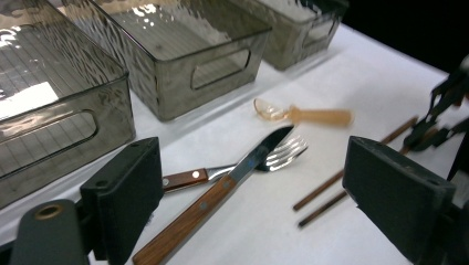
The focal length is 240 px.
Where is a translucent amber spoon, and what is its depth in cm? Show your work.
Location: (331, 117)
Opposite edges: (256, 108), (352, 120)
Size in the image = √((352 - 256)² + (120 - 108)²) = 97 px
Real size ≈ 12.0 cm
Distance from the camera = focal length × real size / size in the image = 240 × 12.0 / 97 = 29.7 cm
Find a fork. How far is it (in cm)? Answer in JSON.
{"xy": [176, 181], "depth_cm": 20.3}
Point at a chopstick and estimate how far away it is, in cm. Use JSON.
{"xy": [321, 187], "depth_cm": 23.4}
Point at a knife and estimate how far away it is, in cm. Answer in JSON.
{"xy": [158, 251], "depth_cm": 16.6}
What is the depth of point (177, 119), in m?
0.26
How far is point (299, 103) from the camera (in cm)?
31.7
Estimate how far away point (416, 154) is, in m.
0.29
